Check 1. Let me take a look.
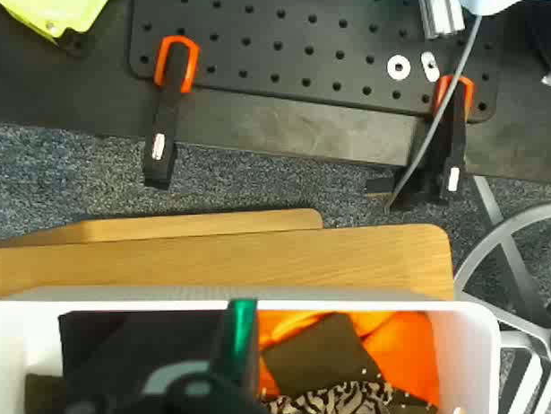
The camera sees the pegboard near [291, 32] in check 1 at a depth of twenty-one inches.
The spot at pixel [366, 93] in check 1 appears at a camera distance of twenty-one inches.
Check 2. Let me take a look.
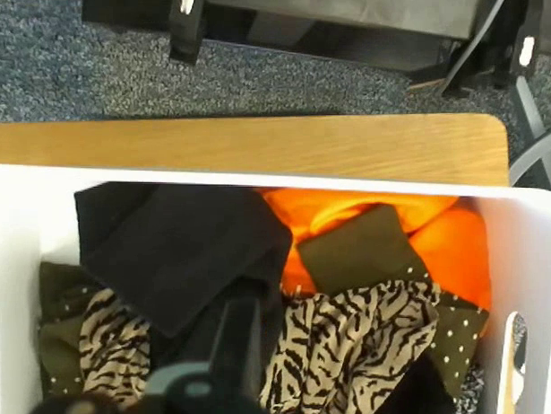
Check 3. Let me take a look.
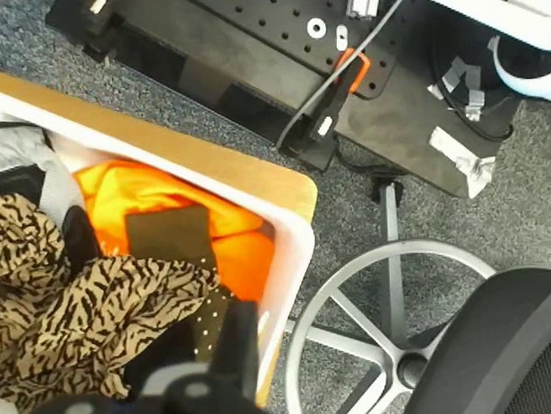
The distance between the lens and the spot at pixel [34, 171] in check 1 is fifty inches.
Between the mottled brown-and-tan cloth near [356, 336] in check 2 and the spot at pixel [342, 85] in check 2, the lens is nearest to the mottled brown-and-tan cloth near [356, 336] in check 2.
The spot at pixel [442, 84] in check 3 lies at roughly twenty-seven inches from the camera.
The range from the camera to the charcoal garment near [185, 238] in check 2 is seventeen inches.
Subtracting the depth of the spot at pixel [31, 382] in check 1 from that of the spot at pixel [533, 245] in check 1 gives thirty-two inches.
